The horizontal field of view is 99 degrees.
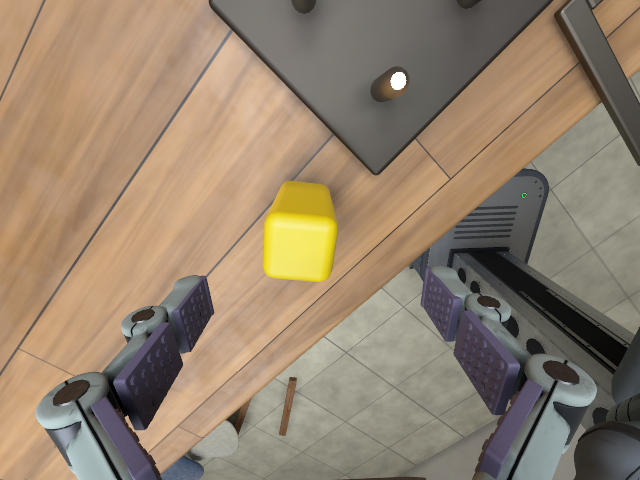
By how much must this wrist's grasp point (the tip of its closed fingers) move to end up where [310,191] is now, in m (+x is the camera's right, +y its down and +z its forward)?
(-0.007, -0.071, 0.121)

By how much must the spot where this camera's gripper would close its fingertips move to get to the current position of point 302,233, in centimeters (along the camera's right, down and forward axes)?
(-1.1, -2.9, 5.1)

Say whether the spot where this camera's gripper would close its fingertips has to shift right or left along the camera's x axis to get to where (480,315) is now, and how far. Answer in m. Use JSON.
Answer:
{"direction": "right", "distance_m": 0.060}

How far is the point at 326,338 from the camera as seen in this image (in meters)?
1.488

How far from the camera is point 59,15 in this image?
0.793 feet

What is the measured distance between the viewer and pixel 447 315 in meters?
0.113

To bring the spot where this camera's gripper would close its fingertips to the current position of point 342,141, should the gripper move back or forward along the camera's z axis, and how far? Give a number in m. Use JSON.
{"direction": "forward", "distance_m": 0.142}

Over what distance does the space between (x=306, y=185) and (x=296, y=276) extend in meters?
0.114

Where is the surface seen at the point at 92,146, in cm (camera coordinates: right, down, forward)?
(-23.8, -9.8, 28.5)

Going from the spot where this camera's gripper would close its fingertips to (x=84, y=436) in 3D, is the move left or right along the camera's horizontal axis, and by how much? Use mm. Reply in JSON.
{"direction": "left", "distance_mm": 57}

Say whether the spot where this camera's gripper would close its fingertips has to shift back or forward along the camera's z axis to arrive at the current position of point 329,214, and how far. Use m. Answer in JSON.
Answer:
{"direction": "forward", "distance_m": 0.062}

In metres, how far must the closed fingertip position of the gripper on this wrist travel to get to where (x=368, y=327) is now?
1.425

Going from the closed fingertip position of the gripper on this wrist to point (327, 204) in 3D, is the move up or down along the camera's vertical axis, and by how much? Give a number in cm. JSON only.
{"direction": "up", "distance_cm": 5.4}

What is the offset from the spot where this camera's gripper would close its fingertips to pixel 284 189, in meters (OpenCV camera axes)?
(-0.032, -0.072, 0.119)

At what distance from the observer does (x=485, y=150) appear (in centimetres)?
29.6

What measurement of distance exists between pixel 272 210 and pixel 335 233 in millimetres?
48

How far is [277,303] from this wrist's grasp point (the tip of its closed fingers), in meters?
0.245

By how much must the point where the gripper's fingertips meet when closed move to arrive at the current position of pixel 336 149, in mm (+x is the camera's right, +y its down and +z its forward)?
(19, -122, 154)

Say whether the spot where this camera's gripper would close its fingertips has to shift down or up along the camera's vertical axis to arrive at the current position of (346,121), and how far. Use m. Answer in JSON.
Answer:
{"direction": "up", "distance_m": 0.143}

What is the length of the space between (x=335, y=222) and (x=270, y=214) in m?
0.046
